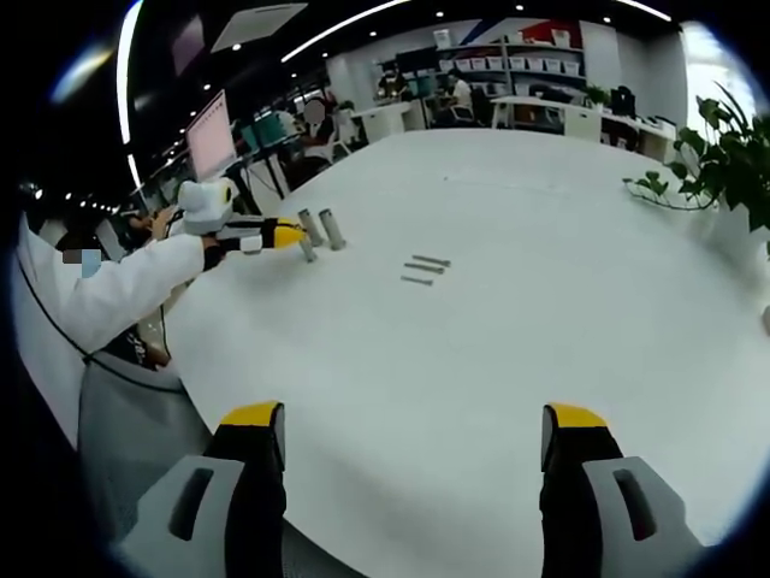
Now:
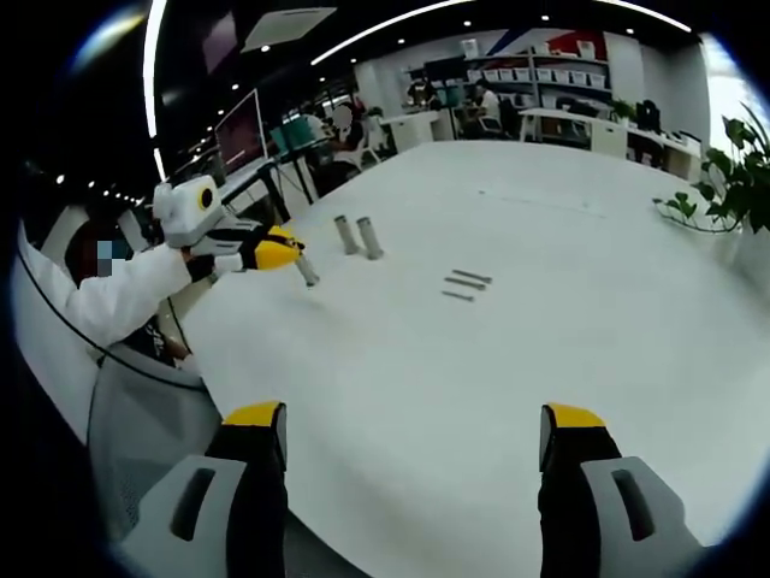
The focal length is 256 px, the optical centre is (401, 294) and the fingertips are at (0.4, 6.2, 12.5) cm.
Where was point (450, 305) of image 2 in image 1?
[409, 291]
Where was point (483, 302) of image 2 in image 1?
[442, 286]
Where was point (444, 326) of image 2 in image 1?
[403, 311]
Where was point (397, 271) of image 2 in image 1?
[360, 260]
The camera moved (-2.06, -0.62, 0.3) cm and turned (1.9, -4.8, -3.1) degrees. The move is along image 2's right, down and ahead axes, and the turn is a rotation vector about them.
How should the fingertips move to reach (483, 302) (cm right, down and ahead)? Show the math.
Same point in image 1: (442, 286)
Lens distortion: too large to triangulate
Estimated depth ≈ 27.6 cm
Right of the camera ≈ 9.1 cm
Down from the camera ≈ 0.9 cm
From the fingertips = (right, down, depth) - fingertips = (9.1, 0.9, 27.6) - (0.4, 6.2, 12.5) = (8.7, -5.3, 15.1) cm
Between the fingers? no
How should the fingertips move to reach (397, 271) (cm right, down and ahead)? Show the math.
Same point in image 1: (360, 260)
Lens distortion: too large to triangulate
Estimated depth ≈ 35.5 cm
Right of the camera = (x - centre x) · depth / focal length = (397 - 401) · 35.5 / 256 = -0.6 cm
Down from the camera = (y - centre y) · depth / focal length = (271 - 294) · 35.5 / 256 = -3.2 cm
From the fingertips = (right, down, depth) - fingertips = (-0.6, -3.2, 35.5) - (0.4, 6.2, 12.5) = (-1.0, -9.4, 23.0) cm
Between the fingers? no
